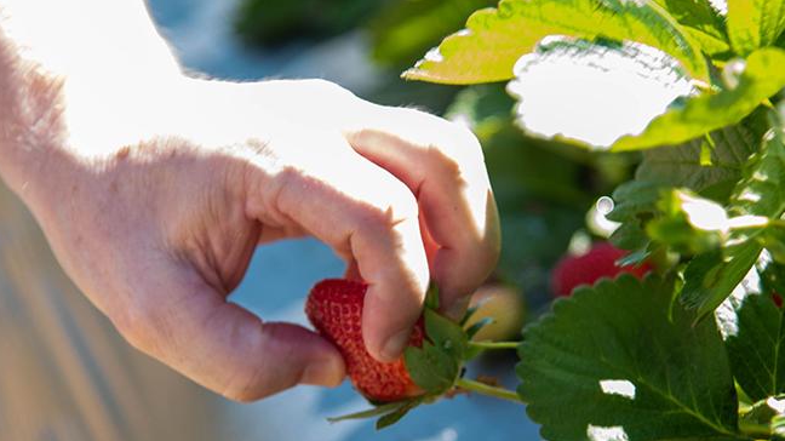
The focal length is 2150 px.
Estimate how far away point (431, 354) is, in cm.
64.9
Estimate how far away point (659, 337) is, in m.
0.617
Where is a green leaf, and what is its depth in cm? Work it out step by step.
Pixel: (556, 18)
Endpoints: (404, 74), (668, 13)
Apparent size = √((668 − 404)² + (74 − 13)²) = 271 px
Actual size ≈ 7.2 cm
Distance = focal length × actual size ÷ apparent size = 2150 × 7.2 ÷ 271 = 57.1 cm
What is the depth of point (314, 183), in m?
0.627
